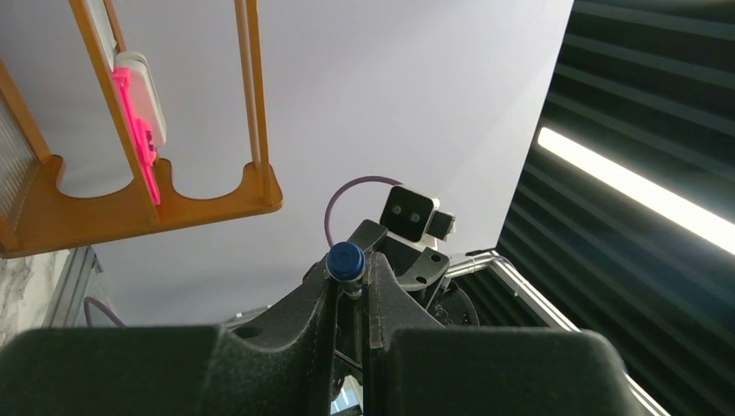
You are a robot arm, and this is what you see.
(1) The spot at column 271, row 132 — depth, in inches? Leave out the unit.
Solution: 26
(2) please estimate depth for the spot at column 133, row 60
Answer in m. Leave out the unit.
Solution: 0.40
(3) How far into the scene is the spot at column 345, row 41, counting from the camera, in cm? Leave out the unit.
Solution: 64
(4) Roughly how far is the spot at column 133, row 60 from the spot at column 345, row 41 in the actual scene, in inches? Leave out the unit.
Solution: 14
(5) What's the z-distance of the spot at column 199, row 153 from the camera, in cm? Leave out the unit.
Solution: 63
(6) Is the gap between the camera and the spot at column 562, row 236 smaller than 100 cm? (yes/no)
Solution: no
